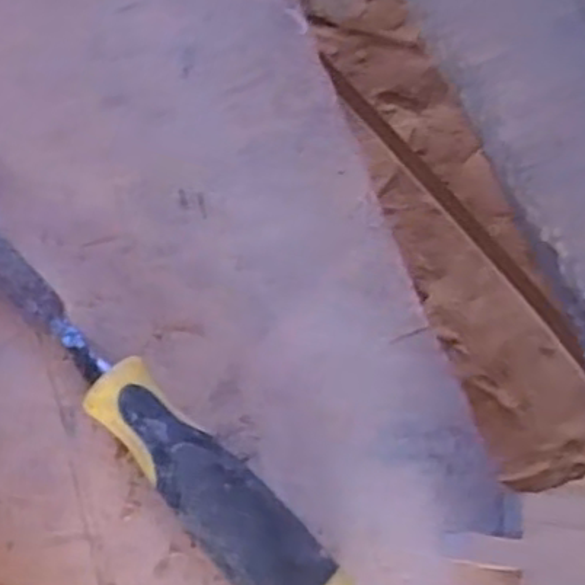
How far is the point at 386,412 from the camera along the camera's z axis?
0.355m

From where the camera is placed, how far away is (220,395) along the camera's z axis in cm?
35.1

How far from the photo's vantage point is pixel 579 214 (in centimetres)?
38.8

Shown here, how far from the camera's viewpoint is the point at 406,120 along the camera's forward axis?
1.170 meters

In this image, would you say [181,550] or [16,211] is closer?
[181,550]

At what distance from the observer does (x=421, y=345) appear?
36.6 centimetres

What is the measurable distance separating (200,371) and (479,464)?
117 millimetres

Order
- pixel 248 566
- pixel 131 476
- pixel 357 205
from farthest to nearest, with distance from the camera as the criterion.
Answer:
pixel 357 205, pixel 131 476, pixel 248 566

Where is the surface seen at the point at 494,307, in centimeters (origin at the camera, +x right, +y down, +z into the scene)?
(24.7, 1.8, 108.5)

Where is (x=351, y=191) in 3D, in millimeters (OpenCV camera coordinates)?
(26, -44, 379)

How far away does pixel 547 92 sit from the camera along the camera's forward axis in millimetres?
394

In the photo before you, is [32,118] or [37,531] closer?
[37,531]

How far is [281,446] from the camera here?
0.348 metres

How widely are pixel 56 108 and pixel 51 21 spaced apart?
0.047 meters

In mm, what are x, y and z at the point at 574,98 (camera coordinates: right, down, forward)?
(128, -88, 397)

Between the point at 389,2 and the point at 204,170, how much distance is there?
93.9 centimetres

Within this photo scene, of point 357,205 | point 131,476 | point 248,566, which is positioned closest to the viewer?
point 248,566

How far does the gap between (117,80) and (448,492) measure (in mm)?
228

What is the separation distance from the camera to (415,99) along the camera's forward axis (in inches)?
46.32

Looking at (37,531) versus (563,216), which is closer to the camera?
(37,531)

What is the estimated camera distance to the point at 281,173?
1.246 ft

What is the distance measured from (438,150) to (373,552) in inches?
34.30

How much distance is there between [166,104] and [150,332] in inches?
4.16
